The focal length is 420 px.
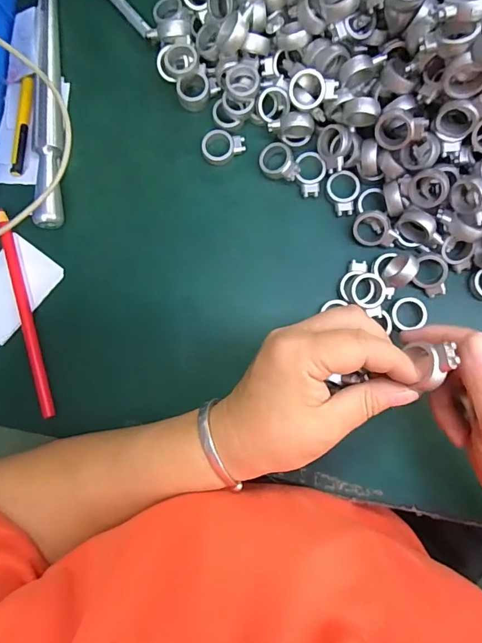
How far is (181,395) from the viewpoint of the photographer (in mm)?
324

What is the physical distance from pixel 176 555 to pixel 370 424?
0.614 feet

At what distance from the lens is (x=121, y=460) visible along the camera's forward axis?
0.245m

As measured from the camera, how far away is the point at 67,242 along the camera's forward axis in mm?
343

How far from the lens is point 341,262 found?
12.80 inches

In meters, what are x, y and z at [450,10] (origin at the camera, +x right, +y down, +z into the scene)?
(0.125, -0.185, 0.241)

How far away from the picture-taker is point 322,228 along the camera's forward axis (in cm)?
32.9

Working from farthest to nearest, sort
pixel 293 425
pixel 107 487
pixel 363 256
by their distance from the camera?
1. pixel 363 256
2. pixel 107 487
3. pixel 293 425

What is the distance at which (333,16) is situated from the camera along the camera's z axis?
27.5cm

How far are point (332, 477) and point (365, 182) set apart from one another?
8.94 inches

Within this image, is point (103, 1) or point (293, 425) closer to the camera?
point (293, 425)

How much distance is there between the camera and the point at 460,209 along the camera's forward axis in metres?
0.296

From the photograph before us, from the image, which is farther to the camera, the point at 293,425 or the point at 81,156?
the point at 81,156

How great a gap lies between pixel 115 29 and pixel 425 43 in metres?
0.249

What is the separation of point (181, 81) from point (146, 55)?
0.055m

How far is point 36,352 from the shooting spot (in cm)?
33.5

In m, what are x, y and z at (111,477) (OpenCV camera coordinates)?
(-0.074, 0.090, 0.244)

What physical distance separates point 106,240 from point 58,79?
13.8 centimetres

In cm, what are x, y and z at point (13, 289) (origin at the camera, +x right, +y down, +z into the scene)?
(-18.2, -2.6, 33.5)

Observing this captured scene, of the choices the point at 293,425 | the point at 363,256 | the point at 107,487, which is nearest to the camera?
the point at 293,425

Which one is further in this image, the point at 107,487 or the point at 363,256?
the point at 363,256

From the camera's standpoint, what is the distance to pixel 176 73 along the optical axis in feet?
1.031

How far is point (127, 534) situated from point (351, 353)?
14.0cm
